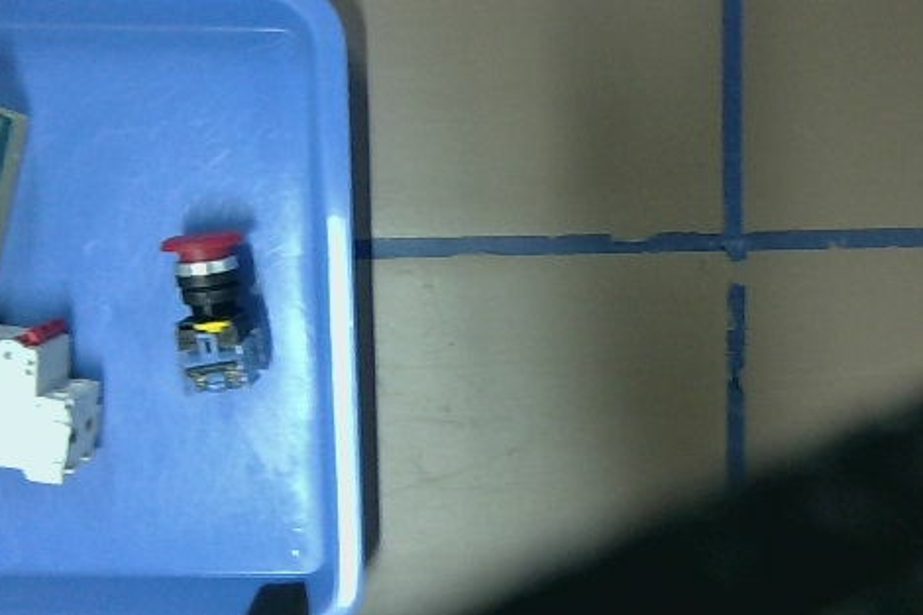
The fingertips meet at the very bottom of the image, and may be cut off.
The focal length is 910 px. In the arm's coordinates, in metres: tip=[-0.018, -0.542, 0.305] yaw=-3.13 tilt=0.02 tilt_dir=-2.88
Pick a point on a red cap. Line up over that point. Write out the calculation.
Red cap: pixel (211, 246)
Where the gripper would land: (528, 317)
Error right in the picture ≈ -0.153 m
Error up in the picture ≈ 0.042 m
Picture right, in the arm's axes = (cos(yaw), sin(yaw)) = (cos(-3.13), sin(-3.13)) = (-1.000, -0.012)
Picture up, in the arm's axes = (-sin(yaw), cos(yaw)) = (0.012, -1.000)
Move = error right × picture right + error up × picture up = -0.153 × (-1.000, -0.012) + 0.042 × (0.012, -1.000) = (0.154, -0.040) m
Goal = tip + move = (-0.018, -0.542) + (0.154, -0.040) = (0.136, -0.582) m
Length of the move = √(0.154² + (-0.040)²) = 0.159 m
Lined up already (within 0.02 m)? 0.159 ≥ 0.02, so no
